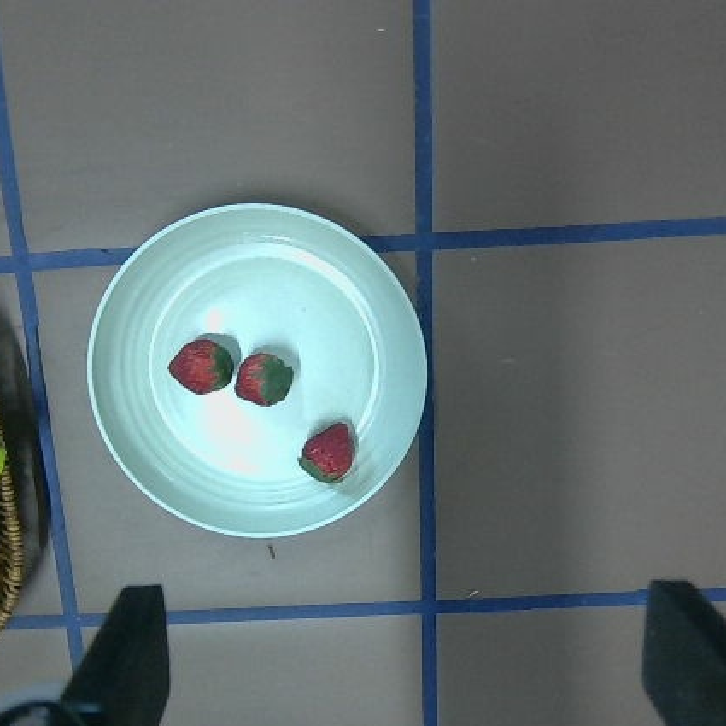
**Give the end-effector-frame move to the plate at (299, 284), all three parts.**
46 mm left, 45 mm up and 324 mm forward

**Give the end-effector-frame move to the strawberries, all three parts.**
101 mm left, 0 mm up and 298 mm forward

